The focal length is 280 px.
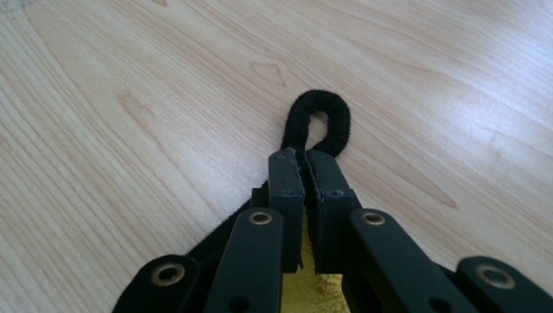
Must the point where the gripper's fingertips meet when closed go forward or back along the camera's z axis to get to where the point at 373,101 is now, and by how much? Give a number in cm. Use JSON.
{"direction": "forward", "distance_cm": 2.6}

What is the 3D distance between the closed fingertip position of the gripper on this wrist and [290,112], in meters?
0.030

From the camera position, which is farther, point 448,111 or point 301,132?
point 448,111

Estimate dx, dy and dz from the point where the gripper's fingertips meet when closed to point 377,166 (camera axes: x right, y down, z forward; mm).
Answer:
(36, -4, 11)

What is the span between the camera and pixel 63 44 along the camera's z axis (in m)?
0.142

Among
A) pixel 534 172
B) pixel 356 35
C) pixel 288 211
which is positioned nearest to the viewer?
pixel 288 211

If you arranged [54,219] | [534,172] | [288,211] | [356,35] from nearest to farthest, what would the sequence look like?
[288,211], [54,219], [534,172], [356,35]

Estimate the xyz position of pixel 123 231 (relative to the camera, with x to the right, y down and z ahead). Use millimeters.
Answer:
(-57, 28, 105)

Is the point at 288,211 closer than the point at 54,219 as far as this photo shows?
Yes

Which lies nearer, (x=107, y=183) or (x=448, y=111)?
(x=107, y=183)

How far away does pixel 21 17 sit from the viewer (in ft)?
0.485

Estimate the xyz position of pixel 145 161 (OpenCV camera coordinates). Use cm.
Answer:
(-5.4, 0.2, 11.8)

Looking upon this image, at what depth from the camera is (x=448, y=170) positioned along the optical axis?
0.125 m

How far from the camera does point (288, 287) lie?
0.082 metres

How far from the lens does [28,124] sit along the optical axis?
0.398ft

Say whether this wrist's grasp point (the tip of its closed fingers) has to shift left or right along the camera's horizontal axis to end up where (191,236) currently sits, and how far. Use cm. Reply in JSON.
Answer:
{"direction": "left", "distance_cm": 4.0}

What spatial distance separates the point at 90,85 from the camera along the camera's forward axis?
13.2 cm

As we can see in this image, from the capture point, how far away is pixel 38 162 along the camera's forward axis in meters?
0.114

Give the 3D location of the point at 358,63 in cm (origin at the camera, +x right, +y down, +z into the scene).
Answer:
(4.4, -5.0, 14.9)

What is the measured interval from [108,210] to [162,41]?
9.0 centimetres

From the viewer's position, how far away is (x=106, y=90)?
0.431ft

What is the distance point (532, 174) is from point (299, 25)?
135 mm

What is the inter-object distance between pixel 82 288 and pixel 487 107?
192mm

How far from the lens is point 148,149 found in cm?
12.0

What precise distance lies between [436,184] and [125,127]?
13.7cm

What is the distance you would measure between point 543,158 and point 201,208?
0.156 m

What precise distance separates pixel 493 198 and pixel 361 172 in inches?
2.26
